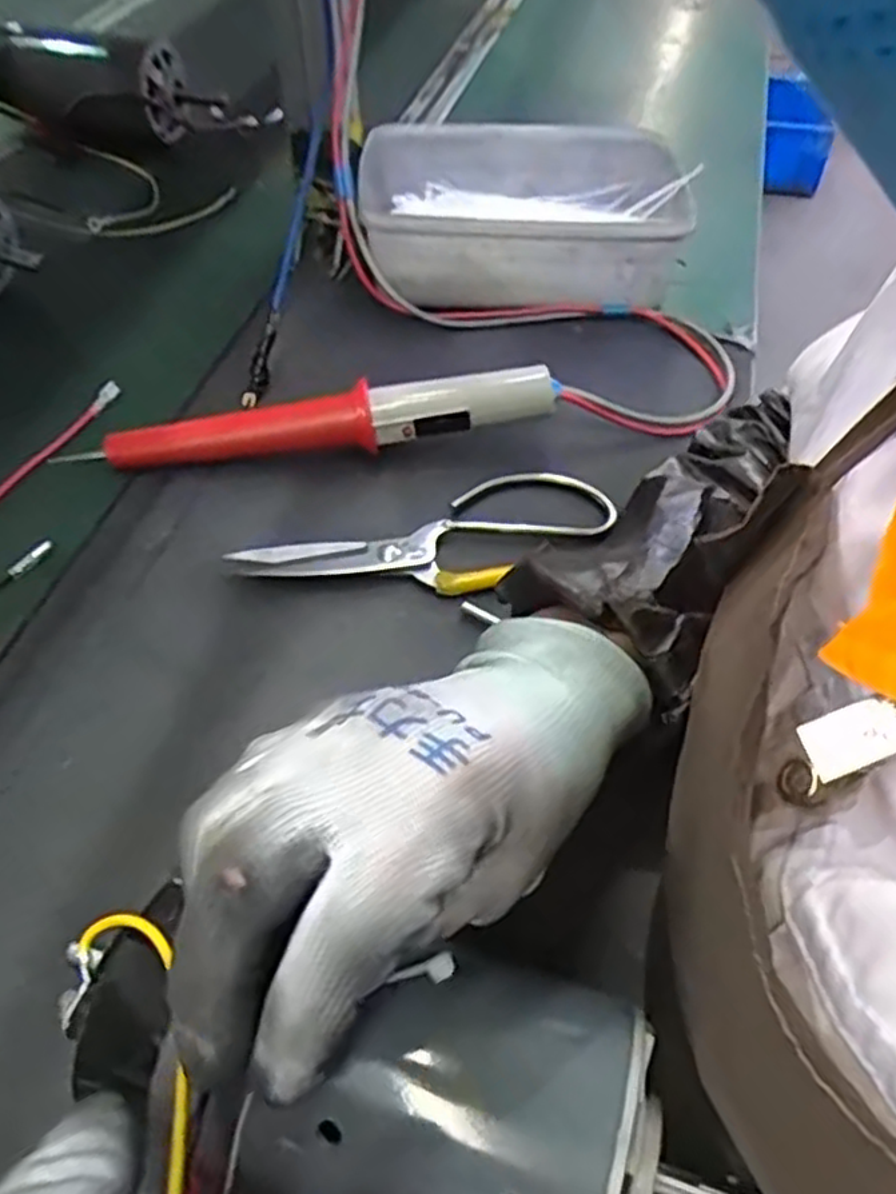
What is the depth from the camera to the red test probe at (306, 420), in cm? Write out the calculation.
Edges: (61, 459), (547, 414)
Actual size across the view ≈ 27.7 cm
Size in the image = √((547 − 61)² + (459 − 414)²) = 488 px
Focal length ≈ 840 px
Distance = focal length × actual size ÷ size in the image = 840 × 27.7 ÷ 488 = 47.7 cm
